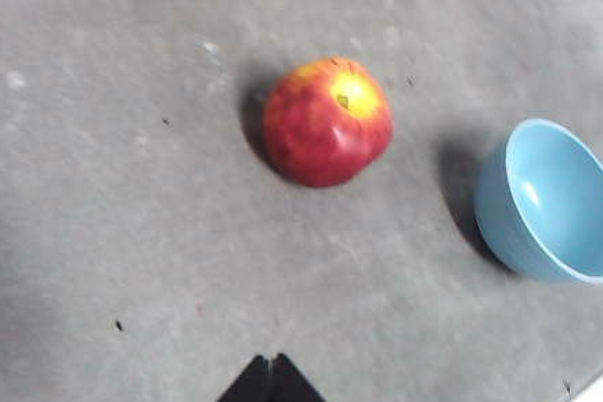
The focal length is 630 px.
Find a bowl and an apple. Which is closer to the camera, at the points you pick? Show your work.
Bowl: at (552, 202), depth ≈ 49.6 cm
Apple: at (327, 120), depth ≈ 35.7 cm
Depths: 35.7 < 49.6
Closer: apple
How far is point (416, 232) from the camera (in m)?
0.43
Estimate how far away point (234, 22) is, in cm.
42.1
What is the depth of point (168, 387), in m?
0.30
